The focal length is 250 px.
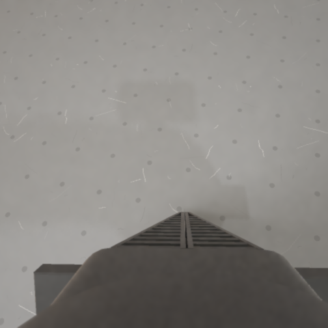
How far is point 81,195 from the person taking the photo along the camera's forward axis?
17.8 cm

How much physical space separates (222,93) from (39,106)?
0.514ft

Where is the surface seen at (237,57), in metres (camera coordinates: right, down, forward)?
(0.066, -0.094, 0.215)

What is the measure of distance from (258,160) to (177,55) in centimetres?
12.3

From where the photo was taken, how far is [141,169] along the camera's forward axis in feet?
0.593

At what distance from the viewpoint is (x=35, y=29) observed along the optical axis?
263mm

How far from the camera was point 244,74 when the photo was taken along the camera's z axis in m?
0.206

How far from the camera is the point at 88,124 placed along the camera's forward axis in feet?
0.668

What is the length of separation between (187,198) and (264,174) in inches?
2.22

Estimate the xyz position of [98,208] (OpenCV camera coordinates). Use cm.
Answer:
(-4.5, 3.1, 17.2)

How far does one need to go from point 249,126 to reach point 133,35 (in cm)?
14.8

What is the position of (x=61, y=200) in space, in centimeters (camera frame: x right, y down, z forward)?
(-7.2, 2.6, 17.8)

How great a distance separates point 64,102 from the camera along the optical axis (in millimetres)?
216

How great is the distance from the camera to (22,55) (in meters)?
0.248

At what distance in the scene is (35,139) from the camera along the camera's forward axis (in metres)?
0.204

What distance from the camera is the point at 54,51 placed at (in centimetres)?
24.5
